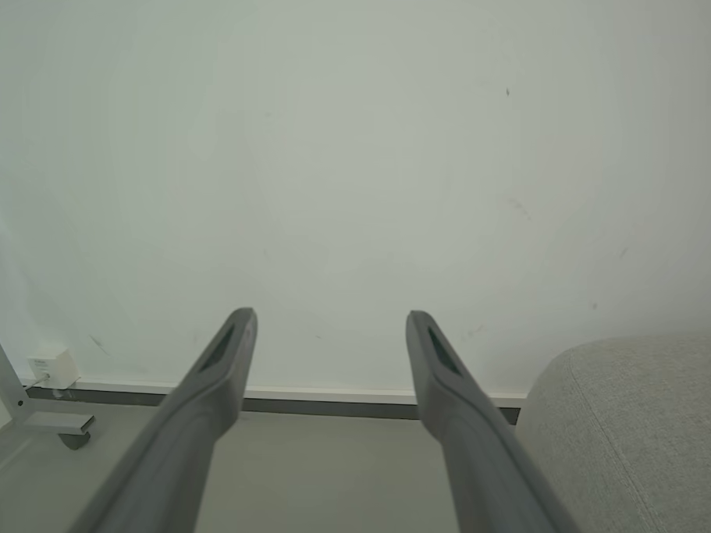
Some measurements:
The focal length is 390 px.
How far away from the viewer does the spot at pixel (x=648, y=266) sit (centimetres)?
60.9 cm.

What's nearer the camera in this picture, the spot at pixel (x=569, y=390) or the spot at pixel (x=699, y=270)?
The spot at pixel (x=569, y=390).

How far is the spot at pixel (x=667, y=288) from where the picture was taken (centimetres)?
61.6 cm.

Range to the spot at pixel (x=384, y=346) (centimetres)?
73.9 cm.

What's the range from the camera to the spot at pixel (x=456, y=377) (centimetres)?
8.5 cm.

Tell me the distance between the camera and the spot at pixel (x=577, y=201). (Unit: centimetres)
59.2 cm.

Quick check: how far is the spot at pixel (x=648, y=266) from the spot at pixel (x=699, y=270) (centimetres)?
7.5 cm.

